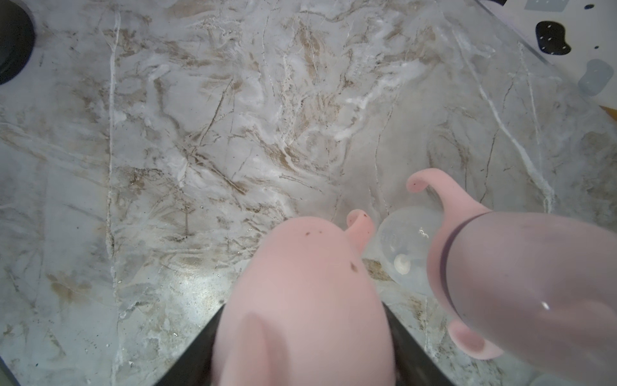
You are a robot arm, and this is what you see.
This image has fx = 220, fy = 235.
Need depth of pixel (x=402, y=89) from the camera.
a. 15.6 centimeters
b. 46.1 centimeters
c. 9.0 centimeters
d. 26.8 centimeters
d.
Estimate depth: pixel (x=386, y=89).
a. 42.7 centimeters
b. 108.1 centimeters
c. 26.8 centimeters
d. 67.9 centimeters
c.
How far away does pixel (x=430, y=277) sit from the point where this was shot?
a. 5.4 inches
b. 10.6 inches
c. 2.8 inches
a.
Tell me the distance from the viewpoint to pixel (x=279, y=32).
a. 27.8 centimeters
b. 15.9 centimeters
a.
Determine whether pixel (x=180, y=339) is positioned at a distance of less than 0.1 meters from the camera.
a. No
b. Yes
a.
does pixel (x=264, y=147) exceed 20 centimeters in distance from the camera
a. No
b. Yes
b.
